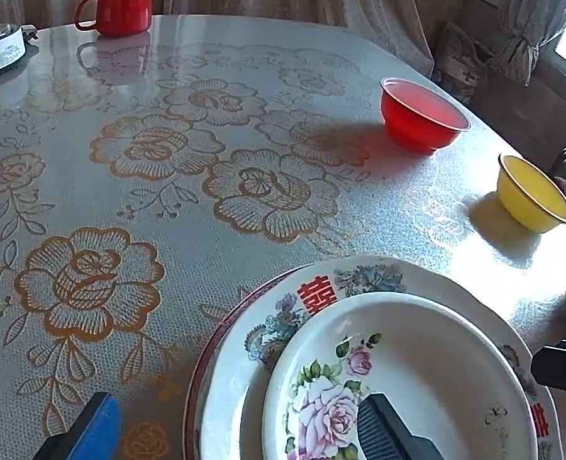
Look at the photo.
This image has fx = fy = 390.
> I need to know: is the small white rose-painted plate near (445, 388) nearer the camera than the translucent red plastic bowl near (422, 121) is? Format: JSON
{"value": true}
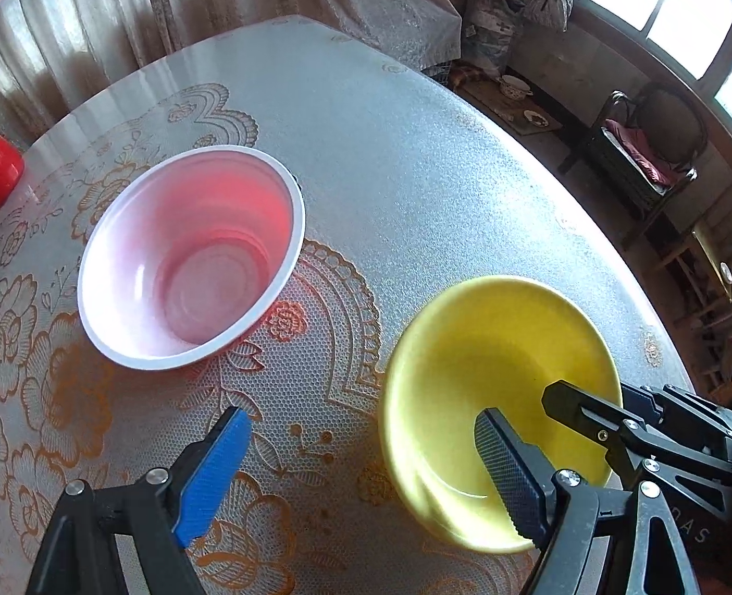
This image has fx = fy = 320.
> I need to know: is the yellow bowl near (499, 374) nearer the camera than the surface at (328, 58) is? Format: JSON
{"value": true}
